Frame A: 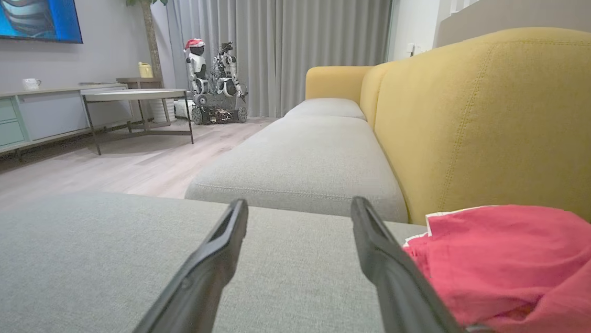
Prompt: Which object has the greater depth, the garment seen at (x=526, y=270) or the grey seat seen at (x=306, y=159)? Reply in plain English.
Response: Of the pair the garment seen at (x=526, y=270) and the grey seat seen at (x=306, y=159), the one farther out is the grey seat.

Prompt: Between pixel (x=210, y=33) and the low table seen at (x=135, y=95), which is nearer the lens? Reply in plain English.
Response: In the comparison between the low table seen at (x=135, y=95) and pixel (x=210, y=33), the closer to the camera is the low table seen at (x=135, y=95).

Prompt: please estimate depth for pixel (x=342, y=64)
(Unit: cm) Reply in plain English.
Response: The camera sees pixel (x=342, y=64) at a depth of 348.1 centimeters.

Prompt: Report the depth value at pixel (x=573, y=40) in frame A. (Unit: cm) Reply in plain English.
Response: The distance from the camera to pixel (x=573, y=40) in frame A is 39.4 centimeters.

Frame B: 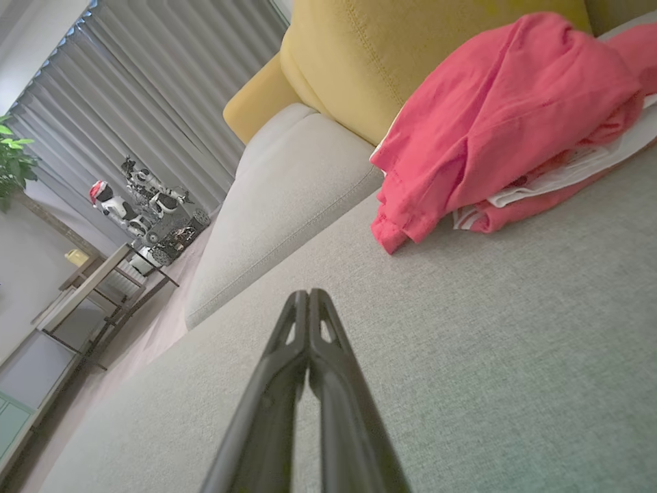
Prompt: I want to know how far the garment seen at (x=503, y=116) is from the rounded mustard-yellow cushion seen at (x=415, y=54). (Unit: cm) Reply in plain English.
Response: Between the garment seen at (x=503, y=116) and the rounded mustard-yellow cushion seen at (x=415, y=54), the distance is 33.7 centimeters.

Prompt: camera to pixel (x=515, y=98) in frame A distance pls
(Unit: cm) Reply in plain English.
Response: Along the camera's viewing axis, pixel (x=515, y=98) in frame A is 40.8 centimeters out.

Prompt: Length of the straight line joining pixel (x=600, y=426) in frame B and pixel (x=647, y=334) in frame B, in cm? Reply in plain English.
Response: The actual distance between pixel (x=600, y=426) in frame B and pixel (x=647, y=334) in frame B is close to 4.5 centimeters.

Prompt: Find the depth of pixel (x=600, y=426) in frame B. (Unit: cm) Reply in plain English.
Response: The estimated depth of pixel (x=600, y=426) in frame B from the camera is 13.0 centimeters.

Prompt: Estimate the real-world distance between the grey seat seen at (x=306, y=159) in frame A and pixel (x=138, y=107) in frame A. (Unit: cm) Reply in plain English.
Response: Taking depth into account, the grey seat seen at (x=306, y=159) in frame A and pixel (x=138, y=107) in frame A are 272.8 centimeters apart.

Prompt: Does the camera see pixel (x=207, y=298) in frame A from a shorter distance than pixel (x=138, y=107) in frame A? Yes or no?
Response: Yes

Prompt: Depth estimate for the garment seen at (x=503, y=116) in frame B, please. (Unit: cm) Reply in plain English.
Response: The garment seen at (x=503, y=116) in frame B appears at a camera distance of 20.3 centimeters.

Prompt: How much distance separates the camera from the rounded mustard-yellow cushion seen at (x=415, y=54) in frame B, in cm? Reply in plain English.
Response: The distance between the lens and the rounded mustard-yellow cushion seen at (x=415, y=54) in frame B is 48.4 centimeters.

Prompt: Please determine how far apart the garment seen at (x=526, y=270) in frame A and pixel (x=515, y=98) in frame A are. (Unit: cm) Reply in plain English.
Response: distance from the garment seen at (x=526, y=270) in frame A to pixel (x=515, y=98) in frame A is roughly 33.2 centimeters

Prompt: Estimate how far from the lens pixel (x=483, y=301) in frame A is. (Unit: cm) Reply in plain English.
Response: Pixel (x=483, y=301) in frame A has a depth from the camera of 18.1 centimeters.

